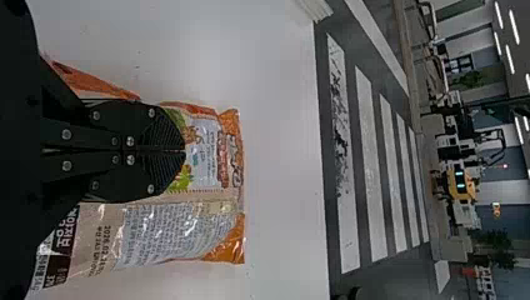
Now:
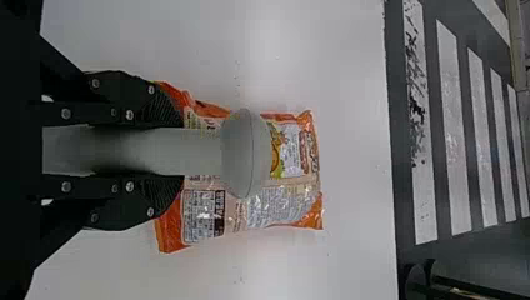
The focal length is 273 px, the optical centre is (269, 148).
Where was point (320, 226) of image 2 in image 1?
[241, 260]
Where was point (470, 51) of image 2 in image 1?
[381, 97]
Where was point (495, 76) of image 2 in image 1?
[400, 120]
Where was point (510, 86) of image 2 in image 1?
[410, 129]
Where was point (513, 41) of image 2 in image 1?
[410, 93]
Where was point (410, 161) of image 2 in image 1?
[336, 191]
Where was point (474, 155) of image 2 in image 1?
[387, 187]
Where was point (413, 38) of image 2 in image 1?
[337, 78]
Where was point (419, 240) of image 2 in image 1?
[344, 269]
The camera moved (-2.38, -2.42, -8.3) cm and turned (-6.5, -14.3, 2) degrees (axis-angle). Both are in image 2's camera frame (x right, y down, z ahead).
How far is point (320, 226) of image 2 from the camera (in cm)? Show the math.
Same point in image 1: (241, 260)
Lens distortion: small
Corrected for the turn = (241, 260) rotated by (6.5, 14.3, -2) degrees = (313, 226)
Shift in x = 313 − 320 = -7 px, too small to triangulate
Estimated depth ≈ 38.2 cm
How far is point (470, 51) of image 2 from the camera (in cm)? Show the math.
Same point in image 1: (381, 97)
Lens distortion: small
Corrected for the turn = (381, 97) rotated by (6.5, 14.3, -2) degrees = (474, 47)
Shift in x = 474 − 470 = 4 px, too small to triangulate
Estimated depth ≈ 347.4 cm
